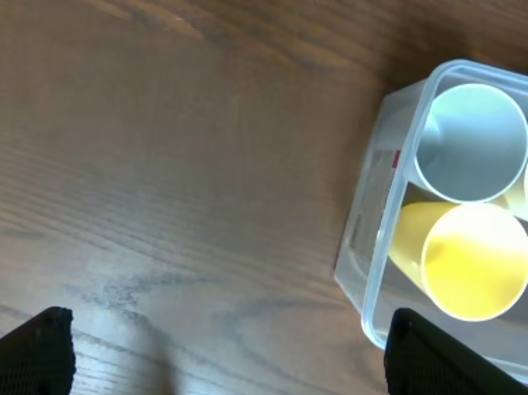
the yellow cup near [461, 245] left-right relation to gripper:
Right
the yellow cup near [461, 245] offset from the gripper tips along pointing direction:
0.20 m
